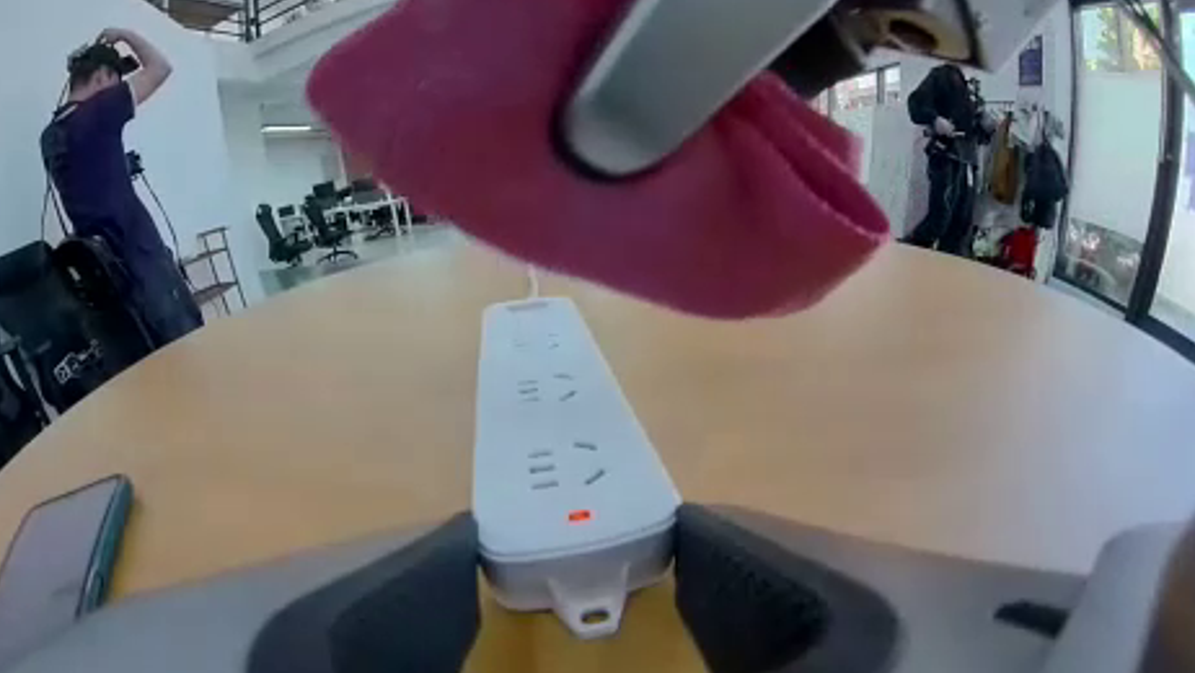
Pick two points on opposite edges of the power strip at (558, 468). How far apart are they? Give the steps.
Actual span ~ 4.6 cm
Endpoints: (474, 468), (663, 468)
Span in the image = 663 - 474 = 189 px
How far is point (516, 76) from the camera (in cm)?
9.3
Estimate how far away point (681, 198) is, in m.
0.107
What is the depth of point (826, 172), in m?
0.111
